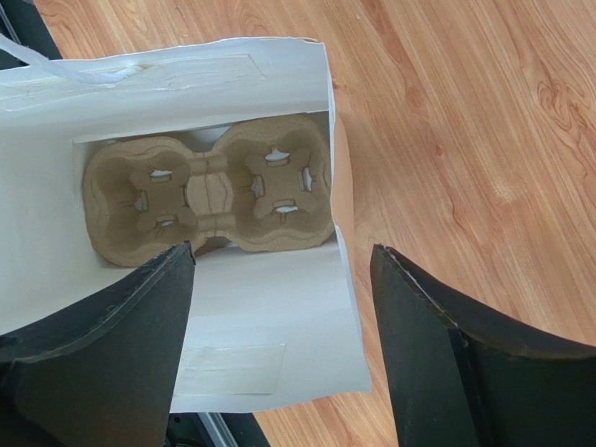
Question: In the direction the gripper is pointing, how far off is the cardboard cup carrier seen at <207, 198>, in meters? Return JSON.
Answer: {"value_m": 0.167}

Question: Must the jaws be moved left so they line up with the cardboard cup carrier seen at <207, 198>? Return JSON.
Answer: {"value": true}

